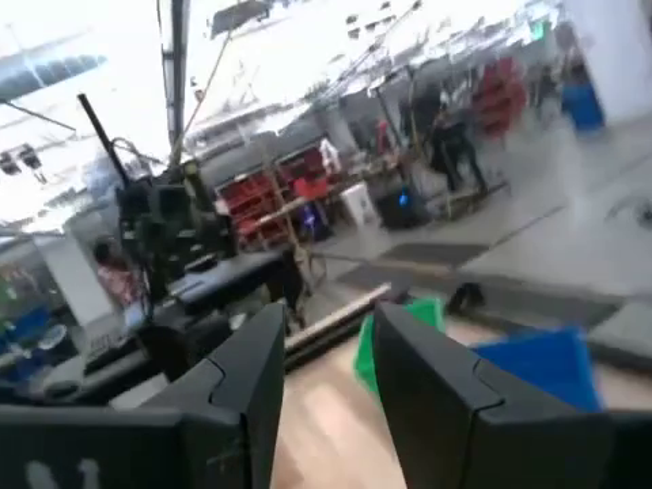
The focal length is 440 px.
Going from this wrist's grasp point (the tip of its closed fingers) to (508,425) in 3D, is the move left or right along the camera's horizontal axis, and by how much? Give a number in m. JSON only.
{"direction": "right", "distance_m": 0.021}

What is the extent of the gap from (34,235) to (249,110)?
230.3cm

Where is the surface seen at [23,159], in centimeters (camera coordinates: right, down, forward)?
(-271.7, -76.5, 371.8)

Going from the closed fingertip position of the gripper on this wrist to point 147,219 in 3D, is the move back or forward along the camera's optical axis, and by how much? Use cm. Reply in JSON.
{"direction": "forward", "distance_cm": 51.6}

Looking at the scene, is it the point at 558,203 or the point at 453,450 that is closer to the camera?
the point at 453,450

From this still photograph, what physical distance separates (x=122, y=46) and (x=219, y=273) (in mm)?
3140

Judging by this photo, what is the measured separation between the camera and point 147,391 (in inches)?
44.52

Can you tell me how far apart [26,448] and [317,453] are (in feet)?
1.80

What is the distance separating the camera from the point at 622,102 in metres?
4.52

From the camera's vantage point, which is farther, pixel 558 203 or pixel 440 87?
pixel 440 87

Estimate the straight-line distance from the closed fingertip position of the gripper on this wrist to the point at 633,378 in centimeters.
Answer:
46.1

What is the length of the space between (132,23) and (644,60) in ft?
15.08

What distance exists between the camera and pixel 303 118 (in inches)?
177.21

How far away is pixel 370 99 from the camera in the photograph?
4.61 m

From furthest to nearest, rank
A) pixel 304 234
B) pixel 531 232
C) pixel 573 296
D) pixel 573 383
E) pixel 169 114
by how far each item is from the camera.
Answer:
pixel 304 234, pixel 169 114, pixel 531 232, pixel 573 296, pixel 573 383

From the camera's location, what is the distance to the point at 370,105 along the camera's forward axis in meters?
4.61

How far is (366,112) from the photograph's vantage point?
4.61m

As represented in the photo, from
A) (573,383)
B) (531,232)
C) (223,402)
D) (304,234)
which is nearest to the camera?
(223,402)

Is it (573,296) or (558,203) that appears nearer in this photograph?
(573,296)

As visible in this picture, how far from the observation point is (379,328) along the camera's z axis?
97mm

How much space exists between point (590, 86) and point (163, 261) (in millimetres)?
5281

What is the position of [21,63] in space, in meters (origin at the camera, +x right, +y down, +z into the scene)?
(-2.421, -1.442, 3.279)

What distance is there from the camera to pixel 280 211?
14.685 feet

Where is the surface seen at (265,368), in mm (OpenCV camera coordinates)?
(-10, 20, 72)

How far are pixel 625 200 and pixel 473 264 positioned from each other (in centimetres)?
113.8

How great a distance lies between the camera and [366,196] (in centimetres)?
472.0

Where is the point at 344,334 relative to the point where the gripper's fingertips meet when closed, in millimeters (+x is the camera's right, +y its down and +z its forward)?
(32, 153, 740)
